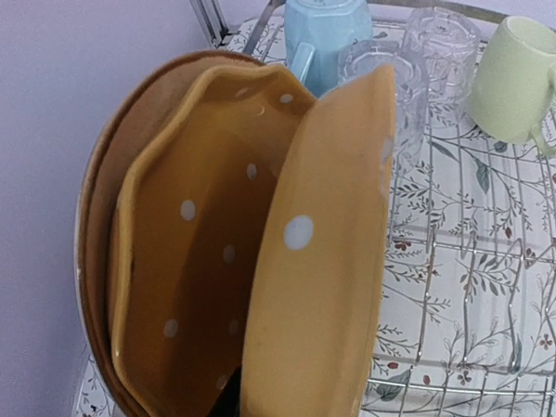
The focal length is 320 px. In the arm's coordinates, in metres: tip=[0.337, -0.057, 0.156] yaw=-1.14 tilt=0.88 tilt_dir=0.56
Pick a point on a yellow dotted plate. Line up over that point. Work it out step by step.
Yellow dotted plate: pixel (312, 279)
Where the gripper would land: (282, 378)
Error right in the picture: about 0.014 m
Error up in the picture: about 0.025 m
Picture right, in the arm's axes = (cos(yaw), sin(yaw)) = (cos(-1.14), sin(-1.14)) = (0.418, -0.909)
Picture up, in the arm's axes = (-sin(yaw), cos(yaw)) = (0.909, 0.418)
Move = error right * picture right + error up * picture up = 0.014 * (0.418, -0.909) + 0.025 * (0.909, 0.418) = (0.029, -0.002) m
Goal = tip + move = (0.337, -0.057) + (0.029, -0.002) = (0.366, -0.059) m
Length of the move = sqrt(0.029^2 + (-0.002)^2) = 0.029 m
Lined up already (within 0.02 m)? 0.029 >= 0.02, so no
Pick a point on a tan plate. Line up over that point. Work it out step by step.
Tan plate: pixel (104, 186)
Where the gripper would land: (282, 378)
Error right in the picture: about -0.040 m
Error up in the picture: about 0.048 m
Picture right, in the arm's axes = (cos(yaw), sin(yaw)) = (cos(-1.14), sin(-1.14)) = (0.418, -0.909)
Picture up, in the arm's axes = (-sin(yaw), cos(yaw)) = (0.909, 0.418)
Move = error right * picture right + error up * picture up = -0.040 * (0.418, -0.909) + 0.048 * (0.909, 0.418) = (0.027, 0.056) m
Goal = tip + move = (0.337, -0.057) + (0.027, 0.056) = (0.364, -0.001) m
Length of the move = sqrt(0.027^2 + 0.056^2) = 0.062 m
Lined up already (within 0.02 m)? 0.062 >= 0.02, so no
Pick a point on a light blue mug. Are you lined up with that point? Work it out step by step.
Light blue mug: pixel (326, 32)
Where the gripper would land: (282, 378)
Error right in the picture: about 0.030 m
Error up in the picture: about 0.222 m
Picture right, in the arm's axes = (cos(yaw), sin(yaw)) = (cos(-1.14), sin(-1.14)) = (0.418, -0.909)
Picture up, in the arm's axes = (-sin(yaw), cos(yaw)) = (0.909, 0.418)
Move = error right * picture right + error up * picture up = 0.030 * (0.418, -0.909) + 0.222 * (0.909, 0.418) = (0.214, 0.066) m
Goal = tip + move = (0.337, -0.057) + (0.214, 0.066) = (0.551, 0.009) m
Length of the move = sqrt(0.214^2 + 0.066^2) = 0.224 m
Lined up (within 0.02 m)? 0.224 >= 0.02, so no
